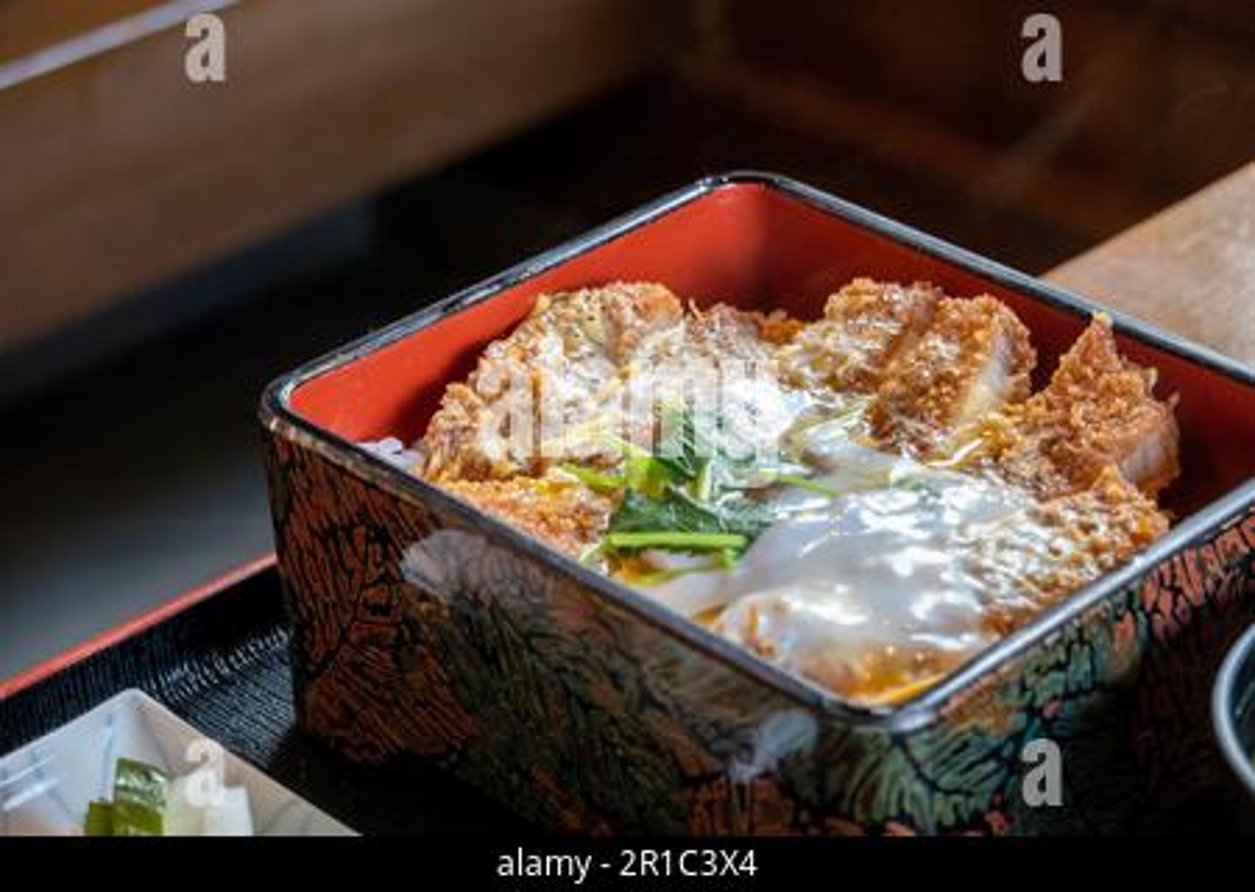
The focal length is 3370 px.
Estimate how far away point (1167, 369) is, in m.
0.602
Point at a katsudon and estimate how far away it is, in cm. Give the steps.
Position in the image: (815, 469)
Opposite edges: (402, 452), (1167, 514)
Apparent size = sqrt((1167 - 402)**2 + (514 - 452)**2) = 768 px
True size ~ 13.5 cm
Depth = focal length * true size / apparent size = 3370 * 13.5 / 768 = 59.2 cm
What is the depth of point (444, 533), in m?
0.560
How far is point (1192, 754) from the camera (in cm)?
56.9
